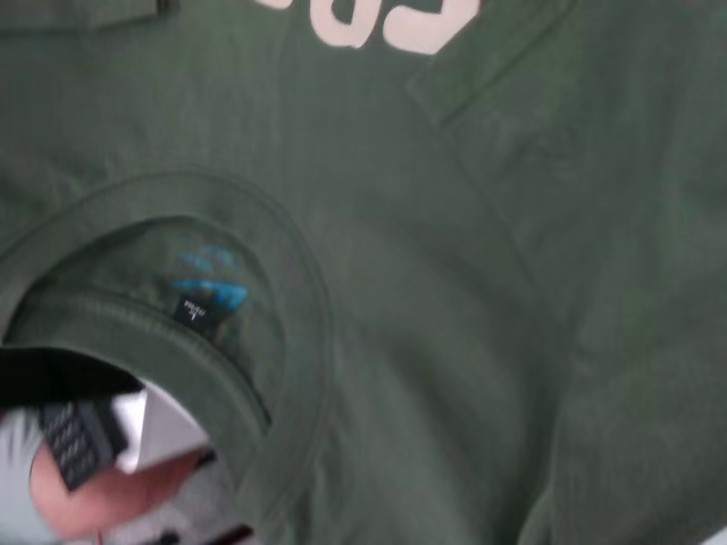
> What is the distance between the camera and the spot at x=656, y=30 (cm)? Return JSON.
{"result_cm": 19.9}
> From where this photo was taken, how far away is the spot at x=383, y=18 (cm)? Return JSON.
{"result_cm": 24.4}
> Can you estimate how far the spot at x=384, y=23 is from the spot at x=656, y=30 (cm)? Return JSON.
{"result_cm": 9.1}
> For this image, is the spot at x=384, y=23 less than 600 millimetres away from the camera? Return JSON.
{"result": true}
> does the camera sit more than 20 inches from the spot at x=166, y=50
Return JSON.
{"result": false}
